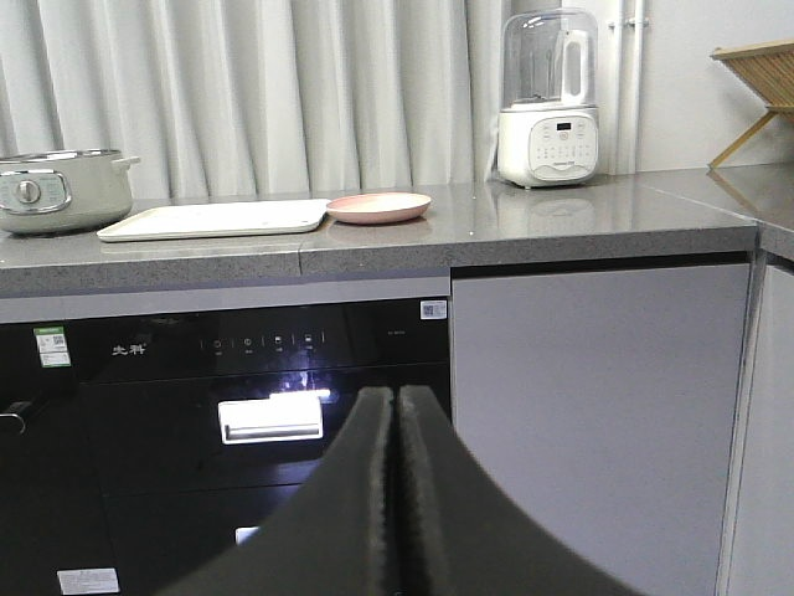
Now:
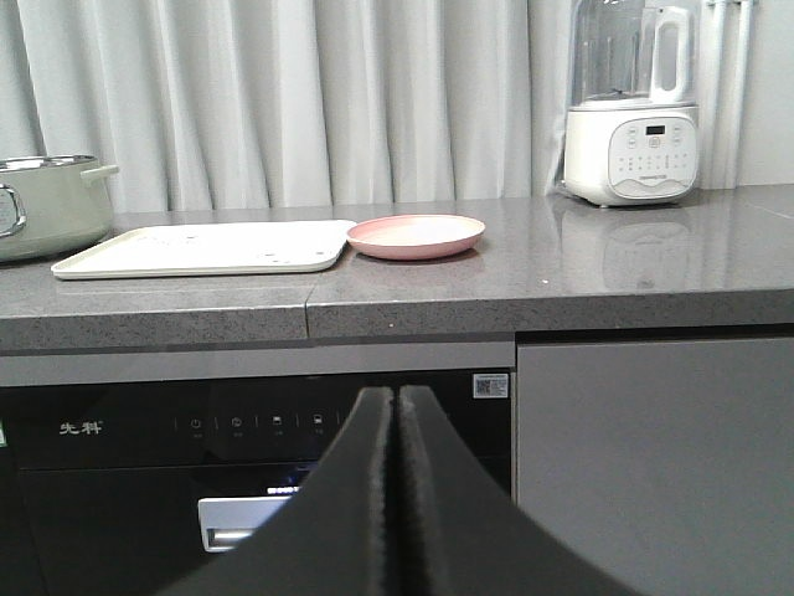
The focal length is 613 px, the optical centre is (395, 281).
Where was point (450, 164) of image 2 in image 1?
[407, 156]
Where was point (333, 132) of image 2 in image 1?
[309, 130]
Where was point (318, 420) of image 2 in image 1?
[308, 338]
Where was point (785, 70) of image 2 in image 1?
[672, 78]
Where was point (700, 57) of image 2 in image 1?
[603, 69]
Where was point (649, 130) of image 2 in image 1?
[559, 127]
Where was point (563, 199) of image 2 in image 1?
[499, 184]
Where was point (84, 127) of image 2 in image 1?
[97, 127]
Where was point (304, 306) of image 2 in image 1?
[298, 251]
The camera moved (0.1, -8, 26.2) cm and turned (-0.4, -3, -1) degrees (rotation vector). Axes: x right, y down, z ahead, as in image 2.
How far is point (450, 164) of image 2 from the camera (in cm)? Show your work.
In image 1: (407, 156)
Lens distortion: small
Corrected for the turn = (407, 156) rotated by (0.4, 3, 1) degrees = (441, 152)
Disparity in y = 152 − 164 = -12 px
Pixels from centre = 152 − 281 = -129 px
Depth = (focal length × move down − pixels from centre × move ahead) / disparity = (613 × (-8) − (-129) × 26.2) / (-12) = (-4904 − (-3379.8)) / (-12) = -1524.2 / (-12) = 127.0 cm
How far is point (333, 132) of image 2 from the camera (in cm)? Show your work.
In image 1: (309, 130)
Lens distortion: small
Corrected for the turn = (309, 130) rotated by (0.4, 3, 1) degrees = (344, 125)
Disparity in x = 344 − 333 = 11 px
Pixels from centre = 344 − 395 = -51 px
Depth = (focal length × move right − pixels from centre × move ahead) / disparity = (613 × 0.1 − (-51) × 26.2) / 11 = (61.3 − (-1336.2)) / 11 = 1397.5 / 11 = 127.0 cm
